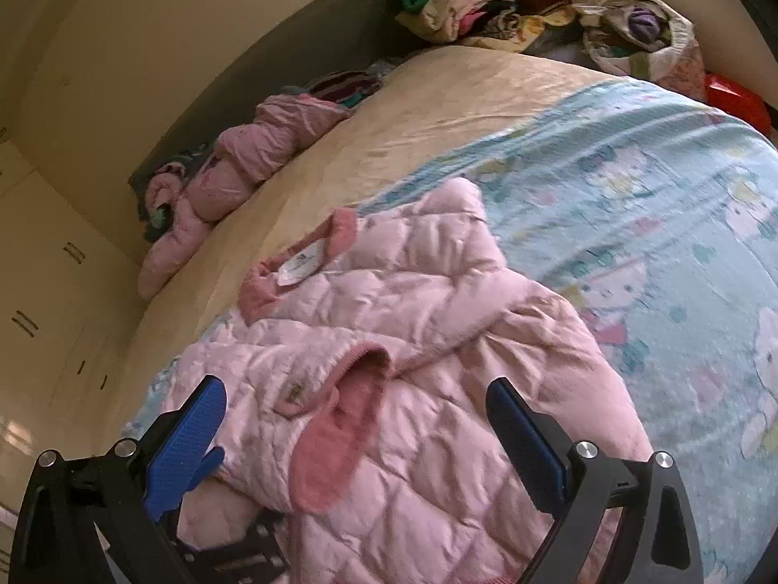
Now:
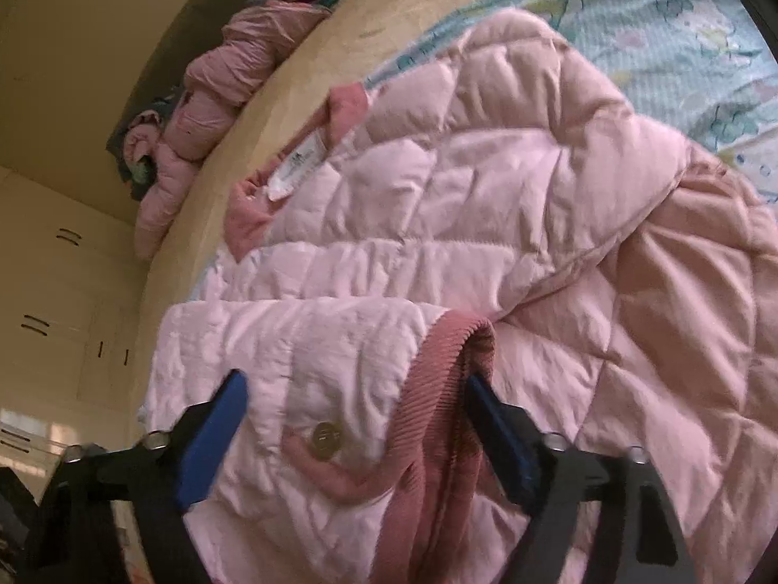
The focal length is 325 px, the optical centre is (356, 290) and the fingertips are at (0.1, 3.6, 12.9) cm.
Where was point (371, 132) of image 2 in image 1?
[351, 261]
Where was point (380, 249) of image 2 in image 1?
[342, 333]
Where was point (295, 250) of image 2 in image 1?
[293, 326]
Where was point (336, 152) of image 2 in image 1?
[329, 267]
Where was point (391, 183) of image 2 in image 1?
[355, 297]
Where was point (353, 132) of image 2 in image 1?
[342, 256]
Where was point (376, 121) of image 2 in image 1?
[356, 255]
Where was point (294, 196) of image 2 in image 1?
[297, 288]
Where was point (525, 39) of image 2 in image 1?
[453, 212]
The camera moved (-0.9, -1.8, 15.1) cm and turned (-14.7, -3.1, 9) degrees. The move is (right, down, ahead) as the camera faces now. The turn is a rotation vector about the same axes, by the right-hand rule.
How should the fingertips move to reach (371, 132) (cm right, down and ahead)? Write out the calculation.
Same point in image 1: (351, 261)
Lens distortion: too large to triangulate
Depth ~ 22.3 cm
Right of the camera ~ 1.1 cm
Down from the camera ~ -11.8 cm
From the fingertips = (right, down, depth) - fingertips = (1.1, -11.8, 22.3) - (0.1, 3.6, 12.9) = (1.0, -15.4, 9.4) cm
Between the fingers? no
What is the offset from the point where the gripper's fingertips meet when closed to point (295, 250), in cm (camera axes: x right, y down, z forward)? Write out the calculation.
Same point in image 1: (293, 326)
Lens distortion: small
Without the rotation = (293, 326) rotated by (14.7, 3.1, -9) degrees = (311, 251)
Parallax in x = 311 - 295 = 16 px
Pixels from centre = 311 - 356 = -45 px
Depth = (focal length * move right - pixels from centre * move ahead) / parallax = (325 * (-0.9) - (-45) * 15.1) / 16 = (-292.5 - (-679.5)) / 16 = 387 / 16 = 24.2 cm
Right of the camera = (x - centre x) * depth / focal length = (295 - 356) * 24.2 / 325 = -4.5 cm
Down from the camera = (y - centre y) * depth / focal length = (250 - 290) * 24.2 / 325 = -3.0 cm
From the fingertips = (right, down, depth) - fingertips = (-4.5, -3.0, 24.2) - (0.1, 3.6, 12.9) = (-4.6, -6.6, 11.3) cm
Between the fingers? no
